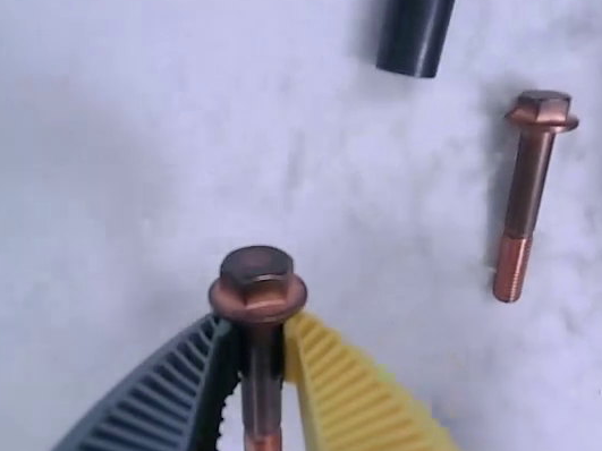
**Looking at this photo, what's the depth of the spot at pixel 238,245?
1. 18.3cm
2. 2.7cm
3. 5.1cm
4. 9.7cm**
1

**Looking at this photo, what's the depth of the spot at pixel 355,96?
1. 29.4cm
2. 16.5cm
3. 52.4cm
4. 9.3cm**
2

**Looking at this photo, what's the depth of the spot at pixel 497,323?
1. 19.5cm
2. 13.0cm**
1

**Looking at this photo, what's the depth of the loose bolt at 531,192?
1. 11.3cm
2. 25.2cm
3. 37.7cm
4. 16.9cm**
4

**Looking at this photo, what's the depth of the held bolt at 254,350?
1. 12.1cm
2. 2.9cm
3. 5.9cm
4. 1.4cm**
1

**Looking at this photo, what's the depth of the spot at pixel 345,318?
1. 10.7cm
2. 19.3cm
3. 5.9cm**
2

